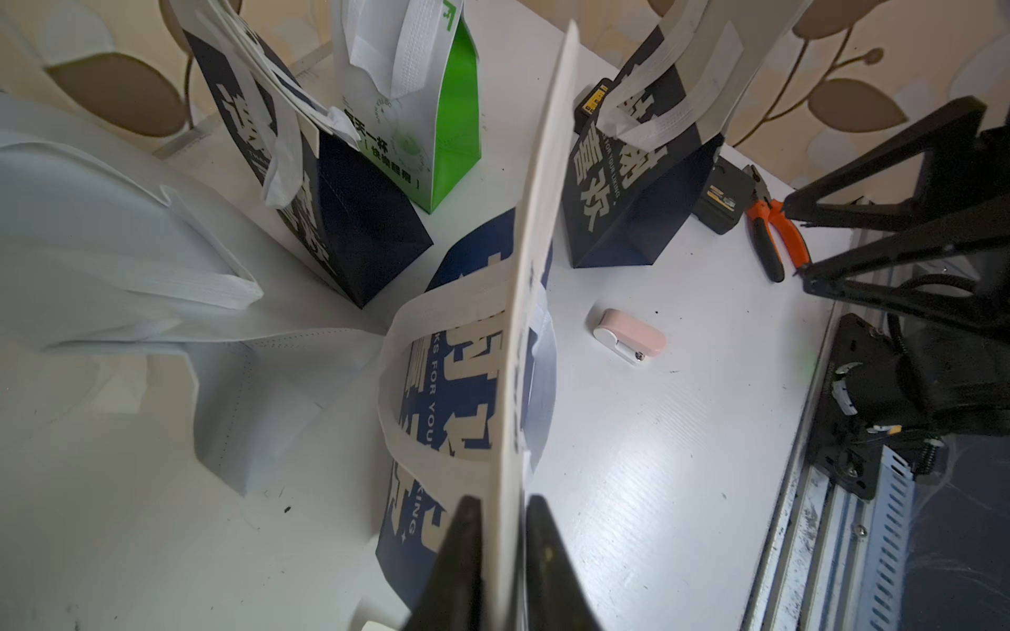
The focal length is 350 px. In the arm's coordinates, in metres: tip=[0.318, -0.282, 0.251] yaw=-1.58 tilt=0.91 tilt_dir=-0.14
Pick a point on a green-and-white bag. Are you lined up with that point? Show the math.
Green-and-white bag: at (405, 53)
Going straight down, the gripper lands at: (503, 514)
Offset right in the picture: about -0.064 m
Offset up in the picture: about 0.286 m
Picture right, in the arm's axes = (cos(yaw), sin(yaw)) = (cos(-1.58), sin(-1.58)) = (-0.009, -1.000)
Picture up, in the arm's axes = (-sin(yaw), cos(yaw)) = (1.000, -0.009)
Move = offset right * picture right + offset up * picture up = -0.064 * (-0.009, -1.000) + 0.286 * (1.000, -0.009) = (0.287, 0.061) m
Goal = tip + move = (0.318, -0.282) + (0.287, 0.061) = (0.605, -0.221) m
Length of the move = sqrt(0.287^2 + 0.061^2) = 0.293 m
Lined up (within 0.02 m)? 0.293 >= 0.02, so no
